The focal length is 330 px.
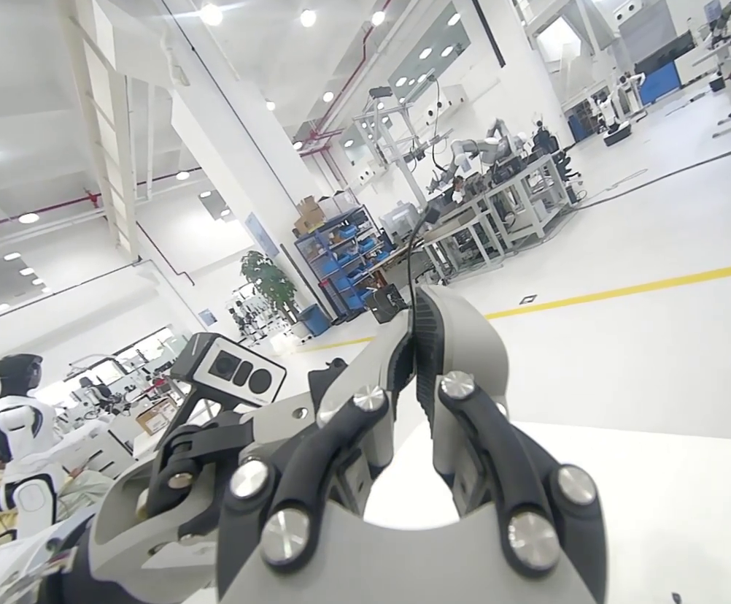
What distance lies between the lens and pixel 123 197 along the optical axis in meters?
6.124

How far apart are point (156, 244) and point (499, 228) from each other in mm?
6200

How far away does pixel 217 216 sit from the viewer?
6.917m

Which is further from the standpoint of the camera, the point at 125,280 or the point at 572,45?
the point at 125,280

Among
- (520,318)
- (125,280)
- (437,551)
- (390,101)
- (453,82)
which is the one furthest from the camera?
(125,280)

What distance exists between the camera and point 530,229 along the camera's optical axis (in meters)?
3.471

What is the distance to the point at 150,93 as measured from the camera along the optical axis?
492.9 centimetres

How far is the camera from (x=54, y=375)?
5.728 metres

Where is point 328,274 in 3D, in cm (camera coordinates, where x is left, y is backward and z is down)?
(51.0, -511.9, -41.5)

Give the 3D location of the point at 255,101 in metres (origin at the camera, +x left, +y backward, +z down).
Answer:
(1.481, -4.889, -2.796)

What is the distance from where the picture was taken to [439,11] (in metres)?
5.414

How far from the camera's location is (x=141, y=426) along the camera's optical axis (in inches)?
100.30

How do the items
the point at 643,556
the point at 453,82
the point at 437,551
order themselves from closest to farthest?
the point at 437,551 < the point at 643,556 < the point at 453,82

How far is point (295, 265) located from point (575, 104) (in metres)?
5.317

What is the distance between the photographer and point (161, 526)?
139 millimetres

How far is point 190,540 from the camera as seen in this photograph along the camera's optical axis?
140 mm

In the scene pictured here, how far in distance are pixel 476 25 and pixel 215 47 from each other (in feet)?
13.000

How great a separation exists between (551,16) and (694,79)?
7.712 feet

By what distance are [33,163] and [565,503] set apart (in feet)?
24.432

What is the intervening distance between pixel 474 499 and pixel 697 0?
7103mm

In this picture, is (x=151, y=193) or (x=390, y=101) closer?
(x=390, y=101)

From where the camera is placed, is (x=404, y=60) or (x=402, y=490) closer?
(x=402, y=490)

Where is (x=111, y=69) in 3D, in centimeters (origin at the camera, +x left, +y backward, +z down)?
(291.0, -436.4, -272.7)
